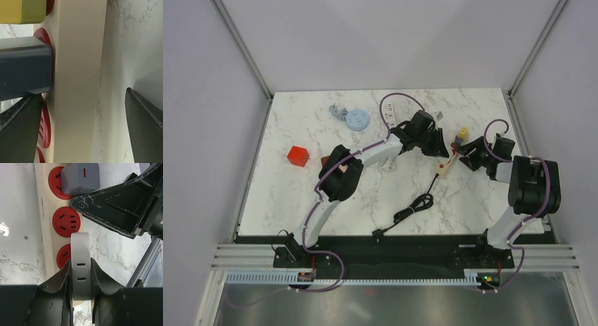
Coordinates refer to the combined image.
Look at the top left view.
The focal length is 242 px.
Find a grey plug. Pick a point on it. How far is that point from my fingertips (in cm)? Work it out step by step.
Where the fingertips would meet: at (83, 96), depth ≈ 14.9 cm
Grey plug: at (13, 68), depth ≈ 11.7 cm
Ahead = object depth - fingertip depth = 11.7 - 14.9 = -3.2 cm
Right of the fingertips ≈ -3.3 cm
Down from the fingertips ≈ -1.8 cm
Total distance = √(ahead² + right² + down²) = √((-3.2)² + (-3.3)² + (-1.8)²) = 4.9 cm
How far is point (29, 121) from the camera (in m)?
0.117
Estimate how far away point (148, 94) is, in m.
0.141
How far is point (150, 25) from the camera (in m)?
0.128
